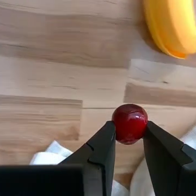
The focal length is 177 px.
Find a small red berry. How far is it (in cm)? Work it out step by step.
Location: (130, 122)
Endpoints: (129, 104), (129, 144)
Size in the image = 144 − 104 = 40 px
Actual size ≈ 2.3 cm
Distance = focal length × actual size ÷ size in the image = 177 × 2.3 ÷ 40 = 10.2 cm
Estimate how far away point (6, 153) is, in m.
0.168
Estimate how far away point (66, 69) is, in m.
0.154
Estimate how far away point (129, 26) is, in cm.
15.4
